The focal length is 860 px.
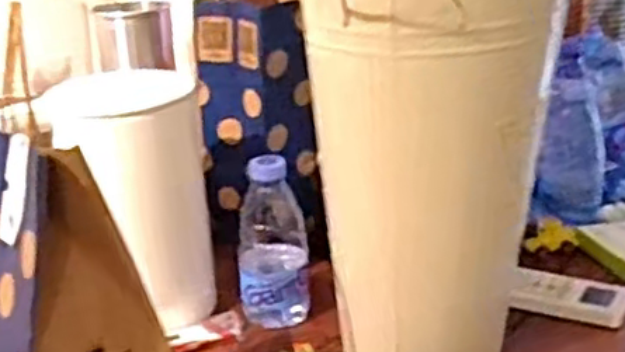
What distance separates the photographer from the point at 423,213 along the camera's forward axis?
25.59 inches

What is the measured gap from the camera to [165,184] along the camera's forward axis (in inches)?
30.07

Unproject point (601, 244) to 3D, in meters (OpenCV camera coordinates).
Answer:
(0.286, 0.072, 0.922)

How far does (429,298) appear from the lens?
2.240ft

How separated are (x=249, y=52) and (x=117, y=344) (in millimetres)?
443

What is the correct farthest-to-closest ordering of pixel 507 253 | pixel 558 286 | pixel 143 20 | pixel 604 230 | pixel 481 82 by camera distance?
1. pixel 143 20
2. pixel 604 230
3. pixel 558 286
4. pixel 507 253
5. pixel 481 82

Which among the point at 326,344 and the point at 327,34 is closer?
the point at 327,34

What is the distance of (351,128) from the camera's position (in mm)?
648

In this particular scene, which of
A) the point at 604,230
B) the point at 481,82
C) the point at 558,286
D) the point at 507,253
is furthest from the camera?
the point at 604,230

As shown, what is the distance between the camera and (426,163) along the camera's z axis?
2.069ft

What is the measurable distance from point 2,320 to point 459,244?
34.2 cm

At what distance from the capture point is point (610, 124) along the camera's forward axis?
3.562ft

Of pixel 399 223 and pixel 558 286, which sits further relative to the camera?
pixel 558 286

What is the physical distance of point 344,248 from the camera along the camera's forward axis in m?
0.71

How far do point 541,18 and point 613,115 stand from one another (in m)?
0.52

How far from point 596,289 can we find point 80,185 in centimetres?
54.1

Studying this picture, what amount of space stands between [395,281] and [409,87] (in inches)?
6.19

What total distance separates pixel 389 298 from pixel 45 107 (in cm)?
33.8

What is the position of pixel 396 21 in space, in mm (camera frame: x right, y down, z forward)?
(52, -98, 583)

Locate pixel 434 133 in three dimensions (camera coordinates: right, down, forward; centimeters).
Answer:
(8.2, -2.8, 62.0)

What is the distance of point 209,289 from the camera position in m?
0.84

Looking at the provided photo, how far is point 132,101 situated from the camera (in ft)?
2.45

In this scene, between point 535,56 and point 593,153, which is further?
point 593,153
